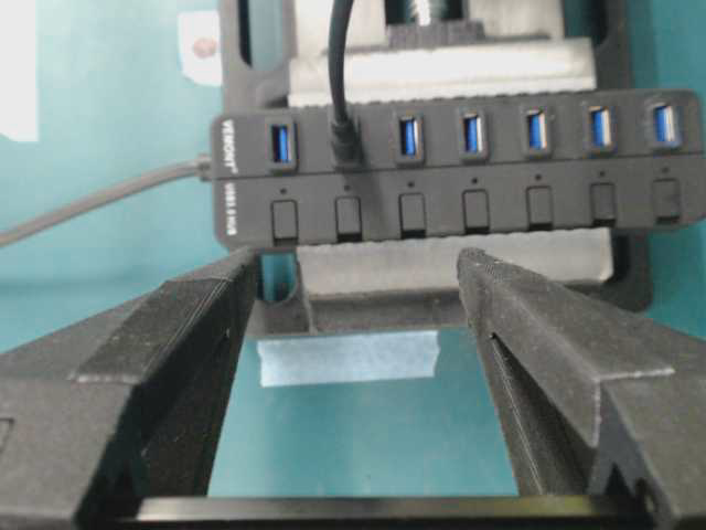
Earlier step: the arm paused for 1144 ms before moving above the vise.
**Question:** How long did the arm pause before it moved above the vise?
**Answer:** 1144 ms

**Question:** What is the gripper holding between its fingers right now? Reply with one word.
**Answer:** Nothing

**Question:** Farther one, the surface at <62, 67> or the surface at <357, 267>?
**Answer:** the surface at <62, 67>

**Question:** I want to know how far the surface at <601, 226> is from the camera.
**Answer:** 23.5 cm

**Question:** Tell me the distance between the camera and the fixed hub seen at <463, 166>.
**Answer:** 23.2 cm

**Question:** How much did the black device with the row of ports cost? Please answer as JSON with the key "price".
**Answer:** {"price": "can't tell from the photo"}

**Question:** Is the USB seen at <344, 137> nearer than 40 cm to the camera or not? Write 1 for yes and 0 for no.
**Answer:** 1

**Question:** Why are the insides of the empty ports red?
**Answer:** They're blue, not red.

